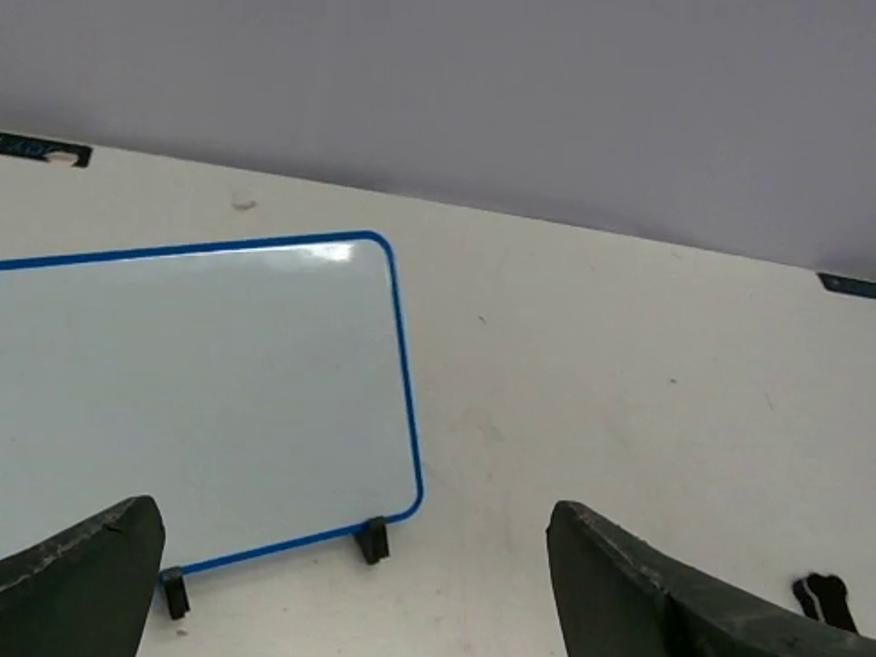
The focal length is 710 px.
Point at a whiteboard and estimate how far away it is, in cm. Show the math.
Position in the image: (223, 382)
Edge pixels: (158, 249), (186, 570)
Span in the image = sqrt((186 - 158)**2 + (570 - 249)**2) = 322 px
Real span ~ 20.6 cm
Distance from the camera = focal length * real span / span in the image = 710 * 20.6 / 322 = 45.4 cm
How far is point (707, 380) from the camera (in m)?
0.73
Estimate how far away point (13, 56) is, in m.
0.63
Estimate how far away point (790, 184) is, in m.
0.79
